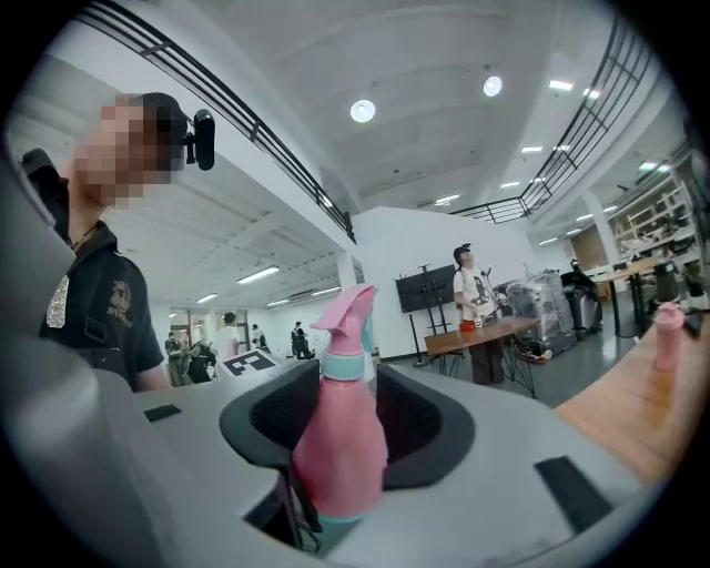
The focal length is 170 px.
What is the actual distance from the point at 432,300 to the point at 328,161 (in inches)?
155.37

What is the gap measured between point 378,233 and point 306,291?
2.69 meters

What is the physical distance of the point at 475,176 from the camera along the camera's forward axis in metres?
4.52

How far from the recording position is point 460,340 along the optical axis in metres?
1.25

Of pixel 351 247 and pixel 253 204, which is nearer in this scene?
pixel 253 204

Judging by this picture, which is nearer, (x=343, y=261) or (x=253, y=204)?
(x=253, y=204)

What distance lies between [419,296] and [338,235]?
1912 mm

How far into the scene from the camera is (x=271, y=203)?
1454 mm

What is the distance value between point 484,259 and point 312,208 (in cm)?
322.4

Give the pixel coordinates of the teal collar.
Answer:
[344, 363]

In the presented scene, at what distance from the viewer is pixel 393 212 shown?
138.89 inches

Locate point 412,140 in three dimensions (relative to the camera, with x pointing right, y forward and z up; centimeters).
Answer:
(161.0, 347.3, 370.7)

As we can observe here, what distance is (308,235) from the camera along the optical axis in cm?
215.6

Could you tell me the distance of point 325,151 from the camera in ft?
11.38

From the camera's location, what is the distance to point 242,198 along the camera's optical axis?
146.1 centimetres

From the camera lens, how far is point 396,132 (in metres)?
3.27

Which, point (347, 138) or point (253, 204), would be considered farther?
point (347, 138)

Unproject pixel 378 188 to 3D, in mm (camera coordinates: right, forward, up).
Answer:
(931, 5086, 3101)
